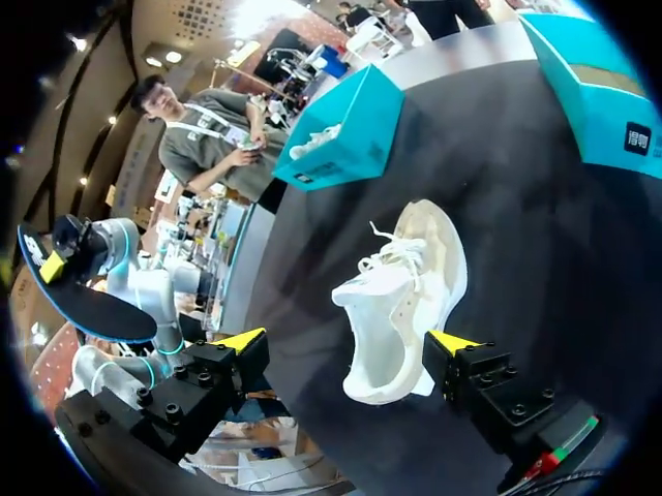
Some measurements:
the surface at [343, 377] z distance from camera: 14.7 inches
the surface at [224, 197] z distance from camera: 55.6 inches
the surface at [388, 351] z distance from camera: 10.0 inches
